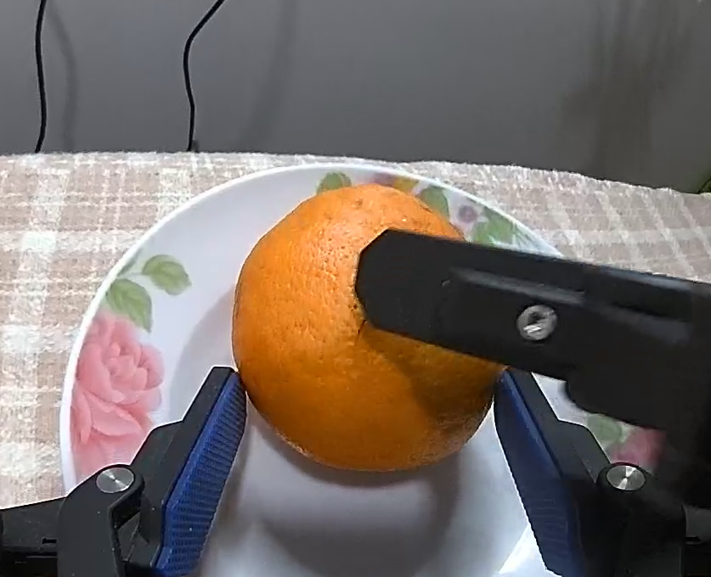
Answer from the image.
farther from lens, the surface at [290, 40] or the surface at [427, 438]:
the surface at [290, 40]
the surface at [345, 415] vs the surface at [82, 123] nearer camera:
the surface at [345, 415]
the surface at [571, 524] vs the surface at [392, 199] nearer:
the surface at [571, 524]
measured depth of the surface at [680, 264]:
0.278 m
